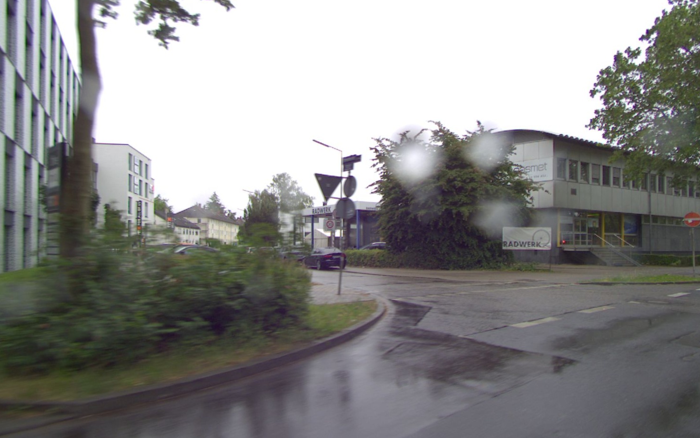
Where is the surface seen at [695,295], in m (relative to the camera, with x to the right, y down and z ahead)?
(9.99, 2.14, 13.94)

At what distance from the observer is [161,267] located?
20.0 feet

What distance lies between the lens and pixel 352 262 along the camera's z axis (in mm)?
33379

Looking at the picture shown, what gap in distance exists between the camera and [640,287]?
16.0 metres

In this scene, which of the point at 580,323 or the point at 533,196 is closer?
the point at 580,323

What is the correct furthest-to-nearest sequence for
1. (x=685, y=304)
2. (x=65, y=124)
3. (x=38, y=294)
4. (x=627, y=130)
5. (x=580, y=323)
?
(x=65, y=124), (x=627, y=130), (x=685, y=304), (x=580, y=323), (x=38, y=294)

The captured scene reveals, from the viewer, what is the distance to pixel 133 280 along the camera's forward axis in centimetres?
587

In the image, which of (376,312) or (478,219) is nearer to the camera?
(376,312)

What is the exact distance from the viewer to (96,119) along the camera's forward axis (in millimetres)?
6446

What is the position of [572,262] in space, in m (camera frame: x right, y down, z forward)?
(15.94, 3.02, 34.22)

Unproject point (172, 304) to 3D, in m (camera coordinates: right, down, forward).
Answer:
(-2.23, 1.03, 5.81)

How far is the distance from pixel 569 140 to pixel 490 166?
9532mm

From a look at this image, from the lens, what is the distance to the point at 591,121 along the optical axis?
91.8 feet

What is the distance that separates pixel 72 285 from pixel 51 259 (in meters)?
0.39

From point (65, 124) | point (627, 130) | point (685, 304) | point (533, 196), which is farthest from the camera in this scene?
point (65, 124)

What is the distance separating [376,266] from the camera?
30.3 metres

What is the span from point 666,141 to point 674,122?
2279mm

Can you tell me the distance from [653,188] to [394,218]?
26230 mm

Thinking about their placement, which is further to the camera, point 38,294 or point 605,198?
point 605,198

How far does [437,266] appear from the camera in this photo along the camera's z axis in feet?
89.7

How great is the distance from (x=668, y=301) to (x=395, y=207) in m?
17.4

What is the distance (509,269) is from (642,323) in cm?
1748

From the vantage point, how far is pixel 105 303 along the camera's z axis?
5378 mm
